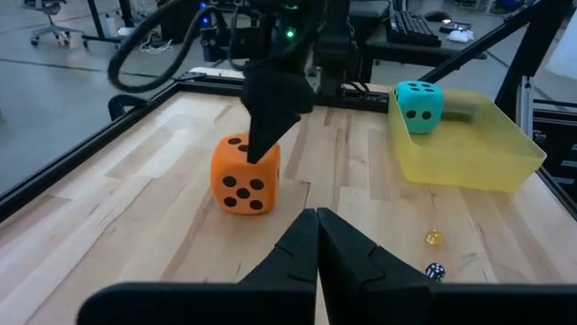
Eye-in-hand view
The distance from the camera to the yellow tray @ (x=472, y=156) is 16.3 inches.
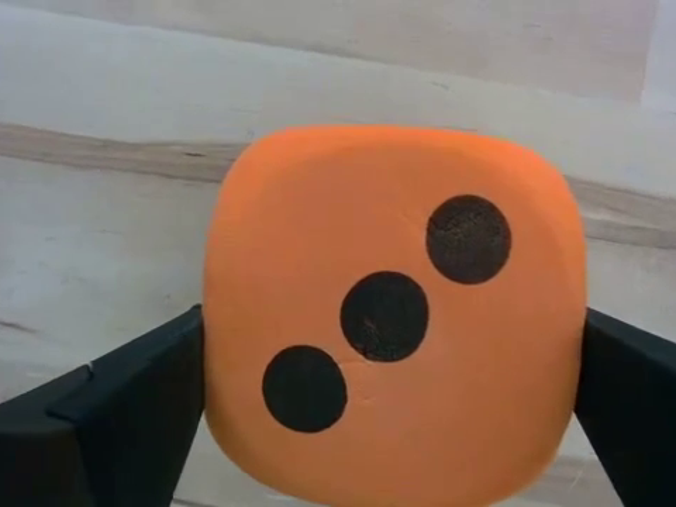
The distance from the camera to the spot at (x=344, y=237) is 3.6 inches.
